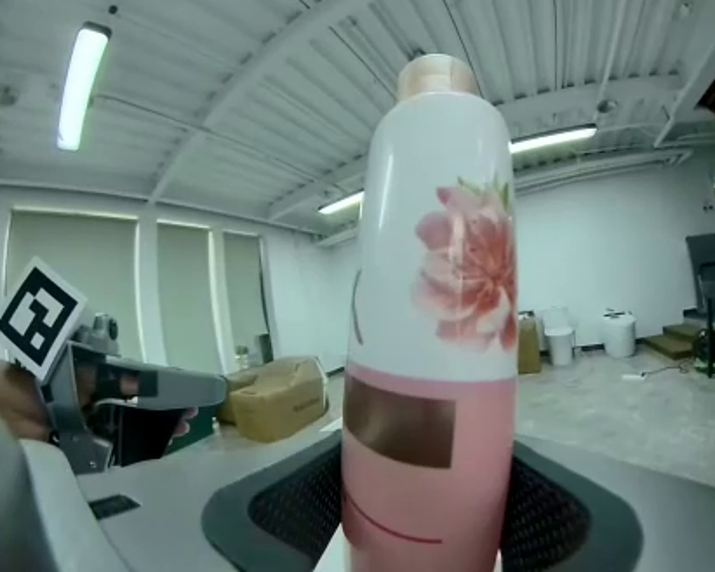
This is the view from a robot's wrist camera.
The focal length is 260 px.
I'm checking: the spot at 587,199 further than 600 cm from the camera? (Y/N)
N
